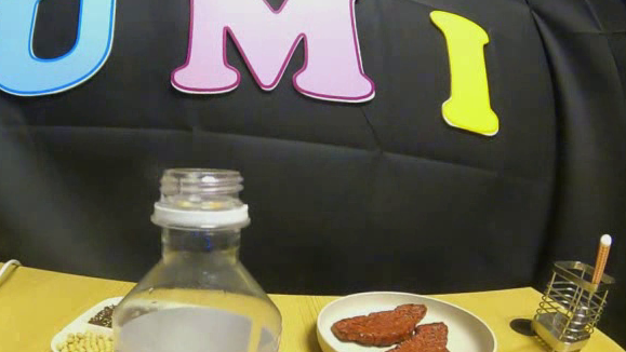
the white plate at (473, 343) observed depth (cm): 32
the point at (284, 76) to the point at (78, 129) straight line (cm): 36
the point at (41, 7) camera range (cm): 47
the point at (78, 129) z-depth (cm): 49
